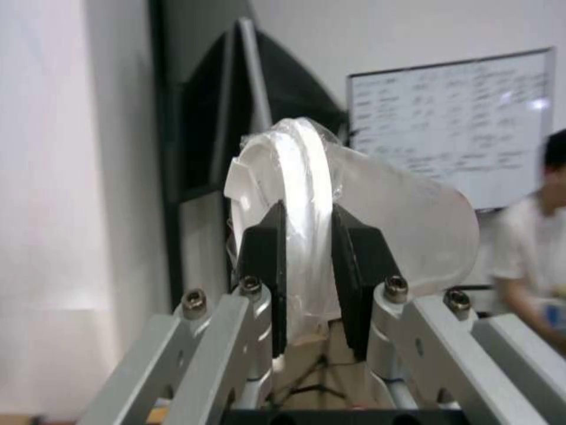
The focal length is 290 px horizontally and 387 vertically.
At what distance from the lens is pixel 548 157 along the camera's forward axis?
126.4cm

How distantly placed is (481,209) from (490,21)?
1.05 m

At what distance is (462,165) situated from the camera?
2.16 meters

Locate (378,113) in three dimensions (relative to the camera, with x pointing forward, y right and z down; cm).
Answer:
(217.1, 71.8, -56.9)

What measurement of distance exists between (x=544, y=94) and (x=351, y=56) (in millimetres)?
1381

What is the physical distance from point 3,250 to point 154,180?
0.35 metres

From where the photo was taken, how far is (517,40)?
2.09 metres

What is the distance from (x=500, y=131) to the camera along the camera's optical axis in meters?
2.10

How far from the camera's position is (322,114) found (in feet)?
3.74

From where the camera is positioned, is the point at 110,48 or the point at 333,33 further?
the point at 333,33

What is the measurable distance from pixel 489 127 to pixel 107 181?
244.5cm

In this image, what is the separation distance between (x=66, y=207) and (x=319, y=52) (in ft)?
6.82

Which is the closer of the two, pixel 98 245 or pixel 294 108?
pixel 98 245

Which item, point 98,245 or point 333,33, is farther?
point 333,33

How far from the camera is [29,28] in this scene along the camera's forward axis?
601 mm

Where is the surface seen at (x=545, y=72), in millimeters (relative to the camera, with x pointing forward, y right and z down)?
(2010, 1847, -742)

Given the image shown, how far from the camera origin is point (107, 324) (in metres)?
0.65

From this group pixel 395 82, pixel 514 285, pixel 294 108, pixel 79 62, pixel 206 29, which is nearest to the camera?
pixel 79 62

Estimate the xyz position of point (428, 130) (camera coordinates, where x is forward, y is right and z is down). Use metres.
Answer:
(2.149, 1.086, -0.464)

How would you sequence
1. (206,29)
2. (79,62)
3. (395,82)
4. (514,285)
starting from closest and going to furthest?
(79,62), (206,29), (514,285), (395,82)

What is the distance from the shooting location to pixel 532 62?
6.596ft

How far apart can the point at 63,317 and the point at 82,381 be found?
0.378 ft

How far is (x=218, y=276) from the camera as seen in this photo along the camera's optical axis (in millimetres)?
1166
